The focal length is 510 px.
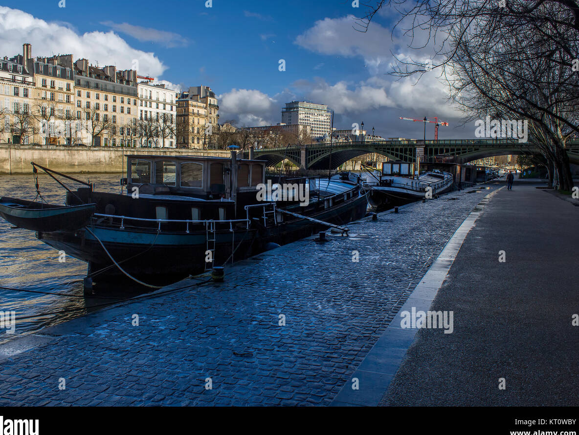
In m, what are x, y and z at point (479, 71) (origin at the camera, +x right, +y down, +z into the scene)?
(9.79, -7.48, 26.29)

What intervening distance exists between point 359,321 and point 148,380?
2877 millimetres

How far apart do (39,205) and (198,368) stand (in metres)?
8.03

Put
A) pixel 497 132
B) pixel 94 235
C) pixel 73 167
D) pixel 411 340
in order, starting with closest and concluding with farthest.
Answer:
1. pixel 411 340
2. pixel 94 235
3. pixel 497 132
4. pixel 73 167

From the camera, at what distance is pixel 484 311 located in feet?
22.0

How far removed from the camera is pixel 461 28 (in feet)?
34.8

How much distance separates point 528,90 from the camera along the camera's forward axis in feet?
70.8

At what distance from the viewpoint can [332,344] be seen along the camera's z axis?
18.5ft

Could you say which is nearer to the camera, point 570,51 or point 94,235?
point 94,235

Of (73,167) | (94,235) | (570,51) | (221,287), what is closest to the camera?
(221,287)

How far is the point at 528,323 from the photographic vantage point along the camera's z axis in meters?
6.15

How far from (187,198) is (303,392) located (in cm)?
984

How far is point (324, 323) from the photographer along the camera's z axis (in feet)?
20.9

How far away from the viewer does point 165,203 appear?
12919 millimetres

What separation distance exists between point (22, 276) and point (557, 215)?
1892 centimetres

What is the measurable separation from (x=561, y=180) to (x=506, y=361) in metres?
41.8

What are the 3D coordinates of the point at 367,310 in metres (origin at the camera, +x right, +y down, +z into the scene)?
(1.07, 1.27, 6.94)

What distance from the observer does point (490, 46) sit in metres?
12.2

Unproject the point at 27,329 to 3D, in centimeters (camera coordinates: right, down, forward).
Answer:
(-503, 216, 971)

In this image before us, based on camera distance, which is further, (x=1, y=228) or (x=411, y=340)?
(x=1, y=228)

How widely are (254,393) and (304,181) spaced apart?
15.2m

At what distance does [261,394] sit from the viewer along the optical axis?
14.2ft

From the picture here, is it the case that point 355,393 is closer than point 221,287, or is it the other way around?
point 355,393
